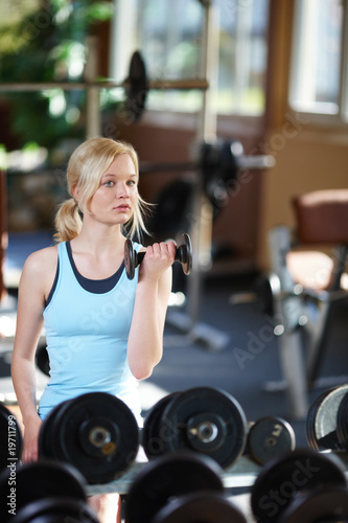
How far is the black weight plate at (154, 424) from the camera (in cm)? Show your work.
Opposite edges: (167, 395), (150, 460)
Actual span ≈ 16.2 cm
Span in the image = √((167 - 150)² + (460 - 395)²) = 67 px
Focal length ≈ 1510 px
Depth = focal length · actual span / span in the image = 1510 · 16.2 / 67 = 365.1 cm
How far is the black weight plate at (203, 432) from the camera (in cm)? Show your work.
Opposite edges: (160, 427), (247, 427)
Actual span ≈ 20.7 cm
Span in the image = 247 - 160 = 87 px
Depth = focal length · actual span / span in the image = 1510 · 20.7 / 87 = 359.3 cm
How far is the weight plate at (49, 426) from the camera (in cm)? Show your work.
Opposite edges: (61, 403), (49, 459)
Actual span ≈ 13.3 cm
Span in the image = √((61 - 49)² + (459 - 403)²) = 57 px
Depth = focal length · actual span / span in the image = 1510 · 13.3 / 57 = 352.3 cm
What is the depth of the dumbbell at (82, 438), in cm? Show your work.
Opposite edges: (38, 440), (139, 440)
Actual span ≈ 23.5 cm
Span in the image = 139 - 38 = 101 px
Depth = focal length · actual span / span in the image = 1510 · 23.5 / 101 = 351.3 cm
